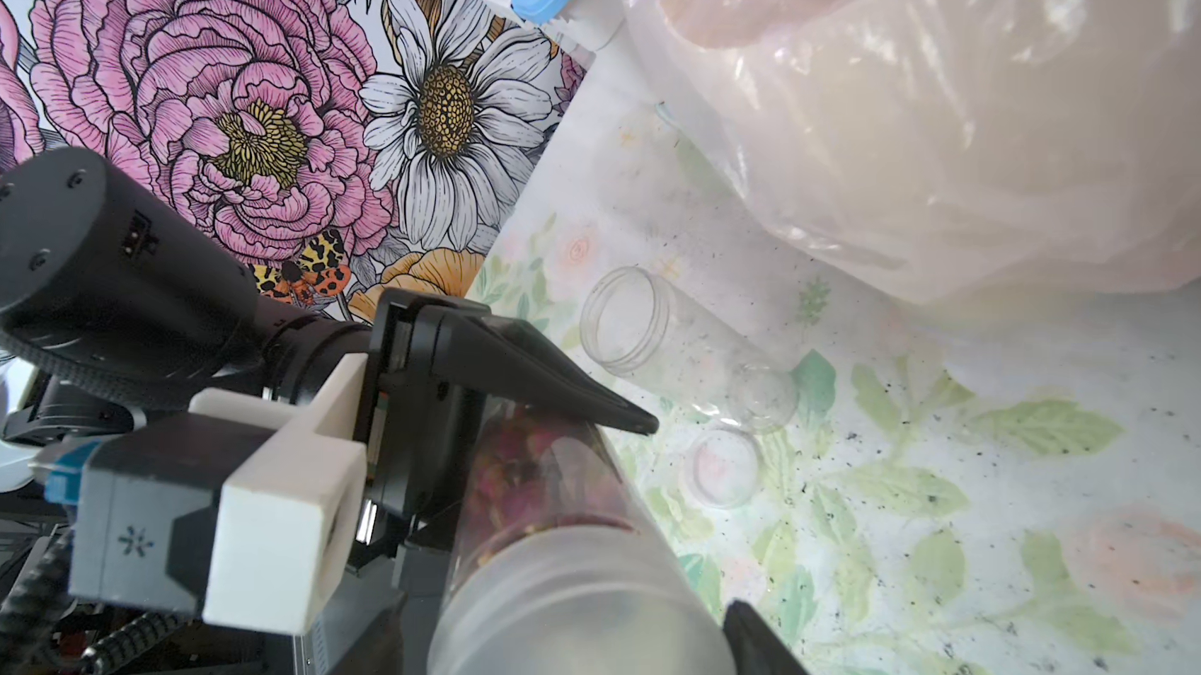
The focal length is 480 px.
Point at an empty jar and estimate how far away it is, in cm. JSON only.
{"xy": [671, 337], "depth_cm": 24.1}
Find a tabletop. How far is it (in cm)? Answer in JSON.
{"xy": [993, 500], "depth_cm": 25.8}
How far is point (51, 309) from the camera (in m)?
0.128
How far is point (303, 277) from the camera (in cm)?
63.4
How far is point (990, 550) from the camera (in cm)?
25.3
